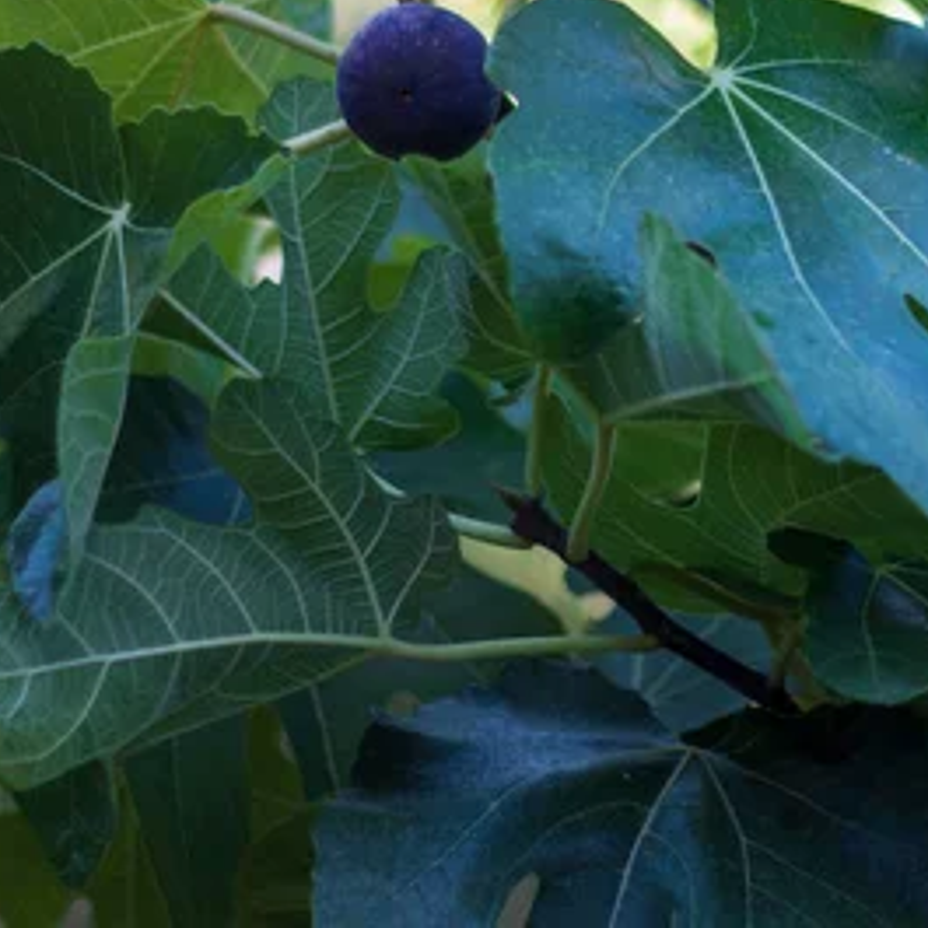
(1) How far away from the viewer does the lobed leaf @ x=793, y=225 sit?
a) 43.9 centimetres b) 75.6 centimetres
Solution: b) 75.6 centimetres
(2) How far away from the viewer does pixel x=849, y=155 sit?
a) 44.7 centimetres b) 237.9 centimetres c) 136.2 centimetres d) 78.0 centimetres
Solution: d) 78.0 centimetres
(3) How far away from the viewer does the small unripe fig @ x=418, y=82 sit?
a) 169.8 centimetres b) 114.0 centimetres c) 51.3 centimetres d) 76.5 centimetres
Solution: d) 76.5 centimetres
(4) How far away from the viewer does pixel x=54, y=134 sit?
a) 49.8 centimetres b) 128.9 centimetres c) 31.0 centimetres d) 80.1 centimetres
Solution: d) 80.1 centimetres
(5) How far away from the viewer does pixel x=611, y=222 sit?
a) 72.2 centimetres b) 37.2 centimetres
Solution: a) 72.2 centimetres
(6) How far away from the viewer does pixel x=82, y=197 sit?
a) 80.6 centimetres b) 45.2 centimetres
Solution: a) 80.6 centimetres
